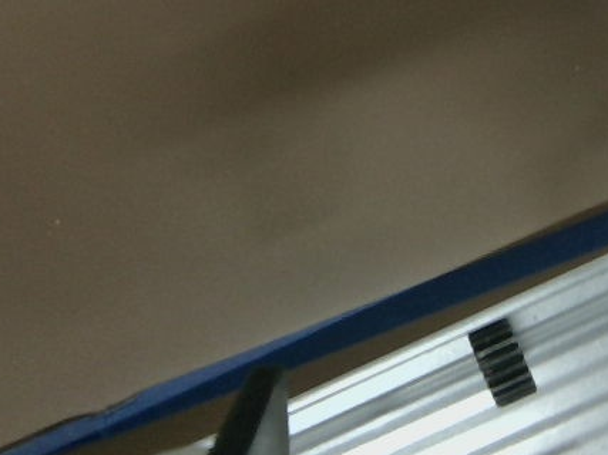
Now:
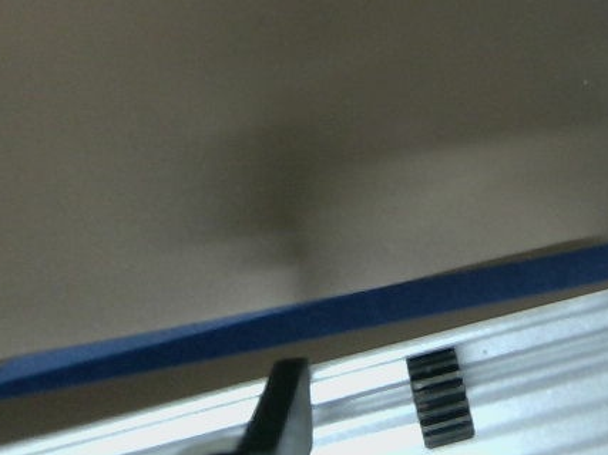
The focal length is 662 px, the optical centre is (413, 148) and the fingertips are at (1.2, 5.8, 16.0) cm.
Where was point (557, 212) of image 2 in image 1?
[574, 185]
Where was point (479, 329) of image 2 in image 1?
[524, 298]
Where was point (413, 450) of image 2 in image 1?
[487, 411]
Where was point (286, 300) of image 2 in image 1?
[356, 303]
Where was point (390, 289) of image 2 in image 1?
[443, 278]
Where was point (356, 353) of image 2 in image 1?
[423, 337]
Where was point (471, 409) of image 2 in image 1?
[530, 368]
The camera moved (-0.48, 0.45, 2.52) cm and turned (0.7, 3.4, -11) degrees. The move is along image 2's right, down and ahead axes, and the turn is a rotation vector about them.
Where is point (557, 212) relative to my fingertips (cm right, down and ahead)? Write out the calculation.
Same point in image 1: (574, 185)
Lens distortion: small
Corrected for the turn = (574, 185) rotated by (-0.7, -3.4, 11) degrees = (523, 219)
Parallax in x = 523 − 557 = -34 px
Pixels from centre = 523 − 413 = 110 px
Depth = (focal length × move right − pixels from centre × move ahead) ÷ parallax = (662 × (-0.48) − 110 × 2.52) ÷ (-34) = (-317.76 − 277.2) ÷ (-34) = -594.96 ÷ (-34) = 17.5 cm
Right of the camera = (x − centre x) × depth ÷ focal length = (557 − 413) × 17.5 ÷ 662 = 3.8 cm
Down from the camera = (y − centre y) × depth ÷ focal length = (212 − 148) × 17.5 ÷ 662 = 1.7 cm
From the fingertips = (right, down, depth) − fingertips = (3.8, 1.7, 17.5) − (1.2, 5.8, 16.0) = (2.6, -4.1, 1.5) cm
If I closed now, would that point be between the fingertips? no
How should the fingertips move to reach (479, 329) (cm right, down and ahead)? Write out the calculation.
Same point in image 1: (524, 298)
Lens distortion: small
Corrected for the turn = (524, 298) rotated by (-0.7, -3.4, 11) degrees = (453, 320)
Parallax in x = 453 − 479 = -26 px
Pixels from centre = 453 − 413 = 40 px
Depth = (focal length × move right − pixels from centre × move ahead) ÷ parallax = (662 × (-0.48) − 40 × 2.52) ÷ (-26) = (-317.76 − 100.8) ÷ (-26) = -418.56 ÷ (-26) = 16.1 cm
Right of the camera = (x − centre x) × depth ÷ focal length = (479 − 413) × 16.1 ÷ 662 = 1.6 cm
Down from the camera = (y − centre y) × depth ÷ focal length = (329 − 148) × 16.1 ÷ 662 = 4.4 cm
From the fingertips = (right, down, depth) − fingertips = (1.6, 4.4, 16.1) − (1.2, 5.8, 16.0) = (0.4, -1.4, 0.1) cm
If I closed now, would that point be between the fingertips? maybe
